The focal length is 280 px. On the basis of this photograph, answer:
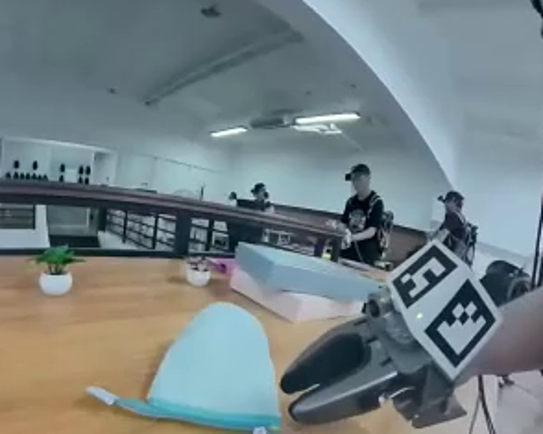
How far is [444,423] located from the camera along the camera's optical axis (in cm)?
33.2

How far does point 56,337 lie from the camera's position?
28.1 centimetres

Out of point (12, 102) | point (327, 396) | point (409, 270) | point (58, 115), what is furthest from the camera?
point (58, 115)

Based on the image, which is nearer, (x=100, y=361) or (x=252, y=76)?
(x=100, y=361)

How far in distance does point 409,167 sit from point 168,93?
14.801 ft

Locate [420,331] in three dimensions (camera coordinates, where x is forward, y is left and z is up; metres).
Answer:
(0.197, -0.116, -0.078)

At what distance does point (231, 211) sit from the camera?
130.1cm

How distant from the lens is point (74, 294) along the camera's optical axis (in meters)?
0.440

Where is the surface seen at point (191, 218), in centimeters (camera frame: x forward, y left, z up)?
(114.6, 32.8, 0.1)

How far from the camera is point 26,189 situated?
67.3cm

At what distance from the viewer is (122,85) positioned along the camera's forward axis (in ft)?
16.581

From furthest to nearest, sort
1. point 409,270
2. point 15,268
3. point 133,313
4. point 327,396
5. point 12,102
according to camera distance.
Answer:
1. point 12,102
2. point 15,268
3. point 133,313
4. point 409,270
5. point 327,396

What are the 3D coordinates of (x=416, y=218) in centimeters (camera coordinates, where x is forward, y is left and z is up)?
(503.7, -256.0, 6.3)

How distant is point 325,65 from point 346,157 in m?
2.036

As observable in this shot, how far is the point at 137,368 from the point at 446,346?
0.321m

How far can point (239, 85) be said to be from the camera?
505.4 cm

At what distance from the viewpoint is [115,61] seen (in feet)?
13.897

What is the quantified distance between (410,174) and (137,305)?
554.4 cm

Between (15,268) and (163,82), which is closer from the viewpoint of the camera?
(15,268)

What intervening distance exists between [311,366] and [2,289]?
0.569 metres

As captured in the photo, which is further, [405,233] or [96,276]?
[405,233]

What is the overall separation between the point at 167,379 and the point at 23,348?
0.203m

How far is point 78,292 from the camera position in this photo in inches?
17.74
